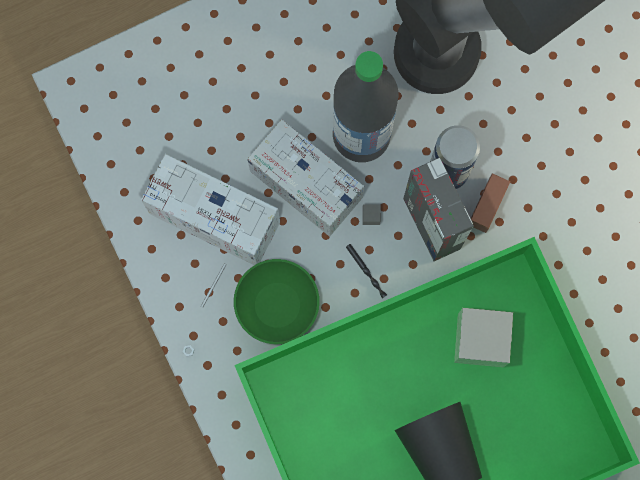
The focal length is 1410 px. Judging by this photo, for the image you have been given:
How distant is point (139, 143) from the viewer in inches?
71.94

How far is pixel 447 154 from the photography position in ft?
5.532

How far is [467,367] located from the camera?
1771mm

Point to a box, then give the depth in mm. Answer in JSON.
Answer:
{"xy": [211, 210], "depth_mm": 1718}

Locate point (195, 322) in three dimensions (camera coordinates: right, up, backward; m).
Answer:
(-0.158, -0.105, -1.785)

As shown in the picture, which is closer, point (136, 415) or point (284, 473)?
point (284, 473)

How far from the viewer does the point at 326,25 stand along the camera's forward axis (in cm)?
185.6

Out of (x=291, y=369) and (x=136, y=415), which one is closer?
(x=291, y=369)

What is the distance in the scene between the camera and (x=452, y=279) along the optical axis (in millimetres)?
1739

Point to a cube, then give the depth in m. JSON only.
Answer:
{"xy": [371, 214], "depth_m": 1.787}

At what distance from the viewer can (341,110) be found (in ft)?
5.373

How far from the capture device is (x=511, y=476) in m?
1.747

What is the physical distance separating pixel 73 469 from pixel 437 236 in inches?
41.95

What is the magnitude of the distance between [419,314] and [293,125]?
29.6 cm

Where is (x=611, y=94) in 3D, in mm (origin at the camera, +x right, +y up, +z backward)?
(381, 190, -1838)

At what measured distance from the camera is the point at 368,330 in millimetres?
1780

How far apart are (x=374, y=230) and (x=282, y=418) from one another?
10.52 inches

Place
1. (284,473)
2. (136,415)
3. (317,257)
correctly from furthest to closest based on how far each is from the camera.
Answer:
1. (136,415)
2. (317,257)
3. (284,473)

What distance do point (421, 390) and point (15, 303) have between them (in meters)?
1.024
